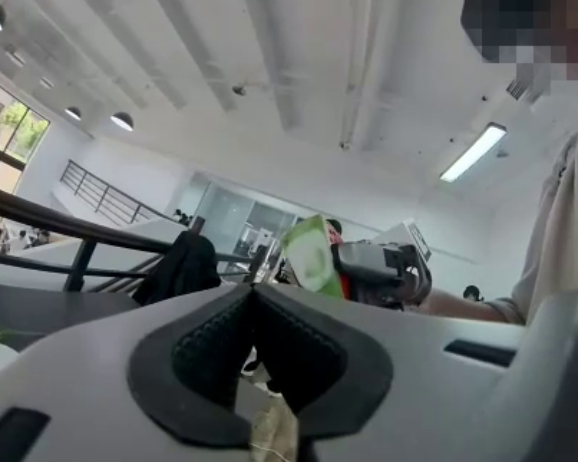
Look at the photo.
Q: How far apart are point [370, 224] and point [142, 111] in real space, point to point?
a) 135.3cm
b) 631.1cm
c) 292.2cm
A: b)
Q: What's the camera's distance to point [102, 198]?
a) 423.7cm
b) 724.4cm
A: a)
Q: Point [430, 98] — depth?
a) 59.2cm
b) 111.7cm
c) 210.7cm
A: c)
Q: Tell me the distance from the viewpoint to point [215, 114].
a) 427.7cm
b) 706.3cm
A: a)
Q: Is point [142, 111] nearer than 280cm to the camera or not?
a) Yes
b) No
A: b)
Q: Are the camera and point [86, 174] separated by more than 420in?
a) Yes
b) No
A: b)
